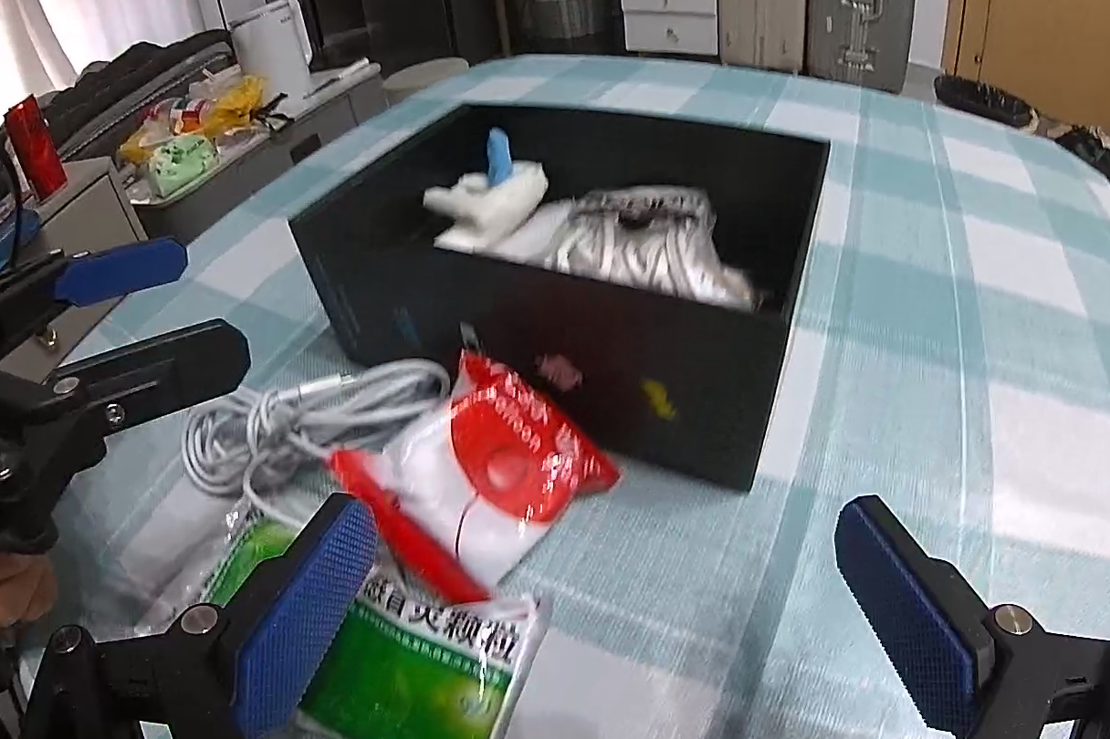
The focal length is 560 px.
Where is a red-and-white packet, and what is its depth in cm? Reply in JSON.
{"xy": [490, 464], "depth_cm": 14.8}
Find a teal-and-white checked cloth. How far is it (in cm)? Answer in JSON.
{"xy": [998, 361], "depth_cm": 20.7}
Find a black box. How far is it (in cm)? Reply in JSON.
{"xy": [673, 382], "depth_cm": 15.2}
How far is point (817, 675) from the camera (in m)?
0.128
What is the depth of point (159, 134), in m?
0.752
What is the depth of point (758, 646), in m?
0.137
